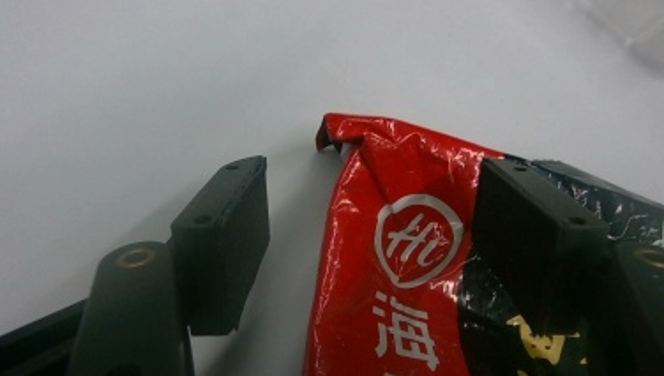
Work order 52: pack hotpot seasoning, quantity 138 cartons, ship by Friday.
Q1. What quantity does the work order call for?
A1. The work order calls for 138 cartons.

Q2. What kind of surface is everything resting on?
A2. It is a plain, pale, smooth surface.

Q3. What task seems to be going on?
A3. Picking something up with a gripper

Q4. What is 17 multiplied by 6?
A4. 102

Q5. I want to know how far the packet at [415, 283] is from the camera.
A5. Roughly 0.10 m

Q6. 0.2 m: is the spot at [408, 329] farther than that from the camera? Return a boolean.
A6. False

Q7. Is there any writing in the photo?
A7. Yes, there is some writing in view.

